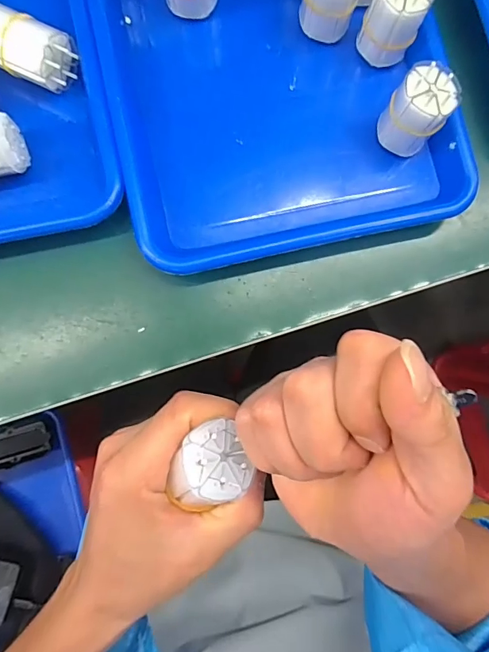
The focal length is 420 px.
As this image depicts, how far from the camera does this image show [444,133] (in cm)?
29.2

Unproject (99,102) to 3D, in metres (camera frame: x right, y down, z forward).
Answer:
(-0.098, -0.155, 0.297)

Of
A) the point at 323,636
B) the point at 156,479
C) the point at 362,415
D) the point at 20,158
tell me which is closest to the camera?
the point at 362,415

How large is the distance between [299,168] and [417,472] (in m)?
0.266

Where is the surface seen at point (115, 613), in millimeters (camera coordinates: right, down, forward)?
(-61, 142, 230)

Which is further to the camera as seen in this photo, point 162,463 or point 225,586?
point 225,586

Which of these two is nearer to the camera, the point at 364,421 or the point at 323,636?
the point at 364,421

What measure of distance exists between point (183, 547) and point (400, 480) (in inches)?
4.53

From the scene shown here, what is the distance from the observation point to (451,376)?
1011mm

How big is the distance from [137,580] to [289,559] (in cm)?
20.9

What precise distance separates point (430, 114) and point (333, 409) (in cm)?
21.5

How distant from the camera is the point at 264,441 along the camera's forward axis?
0.174m

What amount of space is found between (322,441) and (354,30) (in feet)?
1.049

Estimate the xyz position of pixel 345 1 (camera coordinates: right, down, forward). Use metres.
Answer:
(0.072, -0.228, 0.276)

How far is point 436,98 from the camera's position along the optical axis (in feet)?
0.826

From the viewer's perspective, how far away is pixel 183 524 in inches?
8.61

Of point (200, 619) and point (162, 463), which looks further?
point (200, 619)

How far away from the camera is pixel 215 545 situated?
0.215 metres

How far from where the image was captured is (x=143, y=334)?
314mm

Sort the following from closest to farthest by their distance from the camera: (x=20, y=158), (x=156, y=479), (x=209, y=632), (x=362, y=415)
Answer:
(x=362, y=415), (x=156, y=479), (x=20, y=158), (x=209, y=632)

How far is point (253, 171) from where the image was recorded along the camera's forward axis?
1.111 ft

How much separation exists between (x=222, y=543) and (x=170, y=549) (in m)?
0.024

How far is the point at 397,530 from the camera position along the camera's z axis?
0.519 ft
